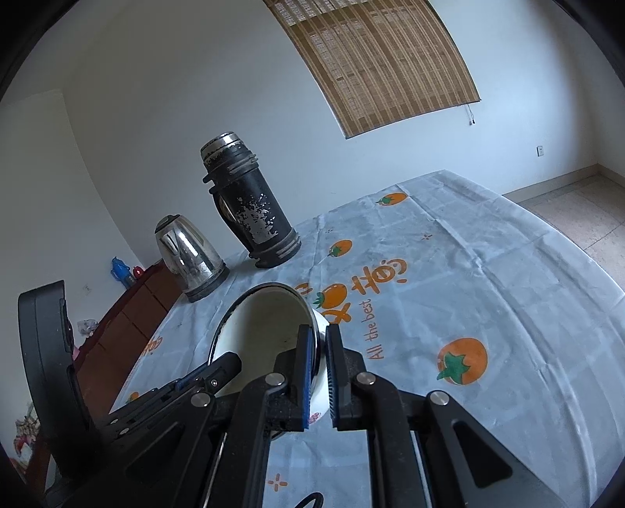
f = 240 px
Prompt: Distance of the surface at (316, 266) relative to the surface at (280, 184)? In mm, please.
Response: 1469

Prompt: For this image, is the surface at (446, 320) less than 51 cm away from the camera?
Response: Yes

